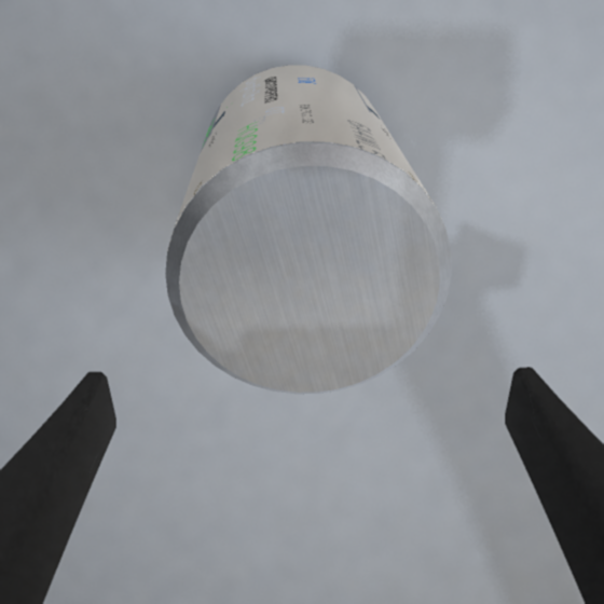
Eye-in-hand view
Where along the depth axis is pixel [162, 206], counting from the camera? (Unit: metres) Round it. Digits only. 0.25
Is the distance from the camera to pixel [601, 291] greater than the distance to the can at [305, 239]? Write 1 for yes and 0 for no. 1
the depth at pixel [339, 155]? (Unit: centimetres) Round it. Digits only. 13
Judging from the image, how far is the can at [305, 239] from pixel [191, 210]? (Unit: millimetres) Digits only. 28
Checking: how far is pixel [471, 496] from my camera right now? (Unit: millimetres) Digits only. 356
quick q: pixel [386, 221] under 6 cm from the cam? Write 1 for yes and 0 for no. 0
